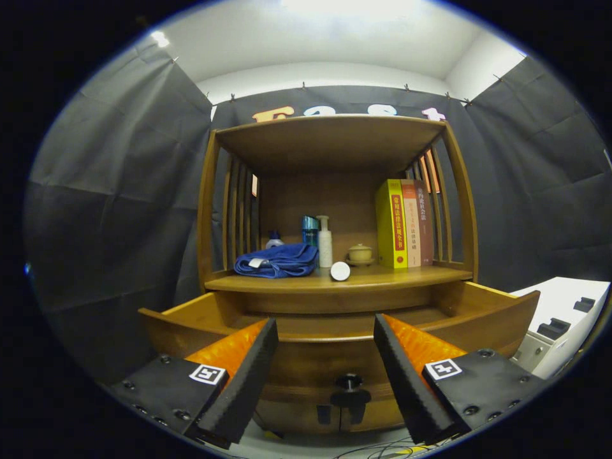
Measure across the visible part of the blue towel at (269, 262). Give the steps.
Actual size ≈ 20.4 cm
Endpoints: (235, 265), (315, 258)
Apparent size = √((315 − 235)² + (265 − 258)²) = 80 px
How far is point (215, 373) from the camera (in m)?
0.061
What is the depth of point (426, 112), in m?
1.119
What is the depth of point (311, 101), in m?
1.164
